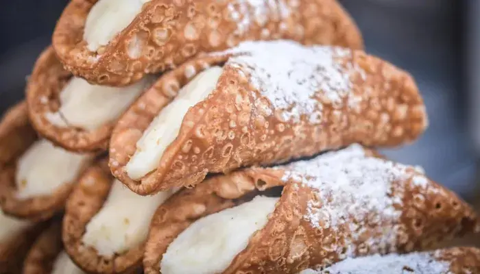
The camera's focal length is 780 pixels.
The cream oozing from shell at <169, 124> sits 11.1 inches from the camera.
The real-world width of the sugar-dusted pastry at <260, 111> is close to 1.8 inches.
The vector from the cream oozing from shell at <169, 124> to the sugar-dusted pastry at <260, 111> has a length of 1.4 inches.
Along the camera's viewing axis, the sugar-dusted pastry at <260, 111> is 11.5 inches out.
